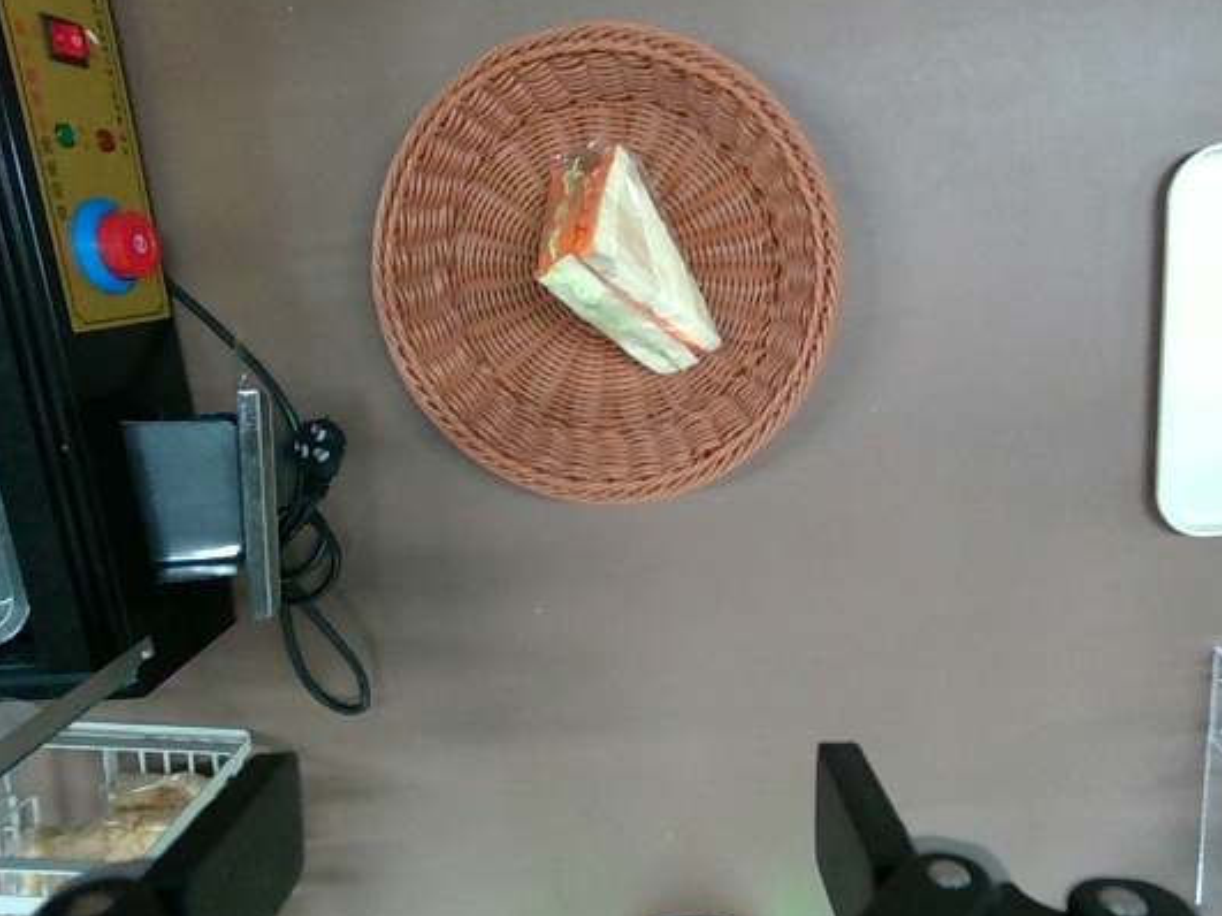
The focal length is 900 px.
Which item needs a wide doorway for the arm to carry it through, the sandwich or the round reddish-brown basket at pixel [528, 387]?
the round reddish-brown basket

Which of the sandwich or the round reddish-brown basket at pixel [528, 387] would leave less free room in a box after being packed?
the round reddish-brown basket

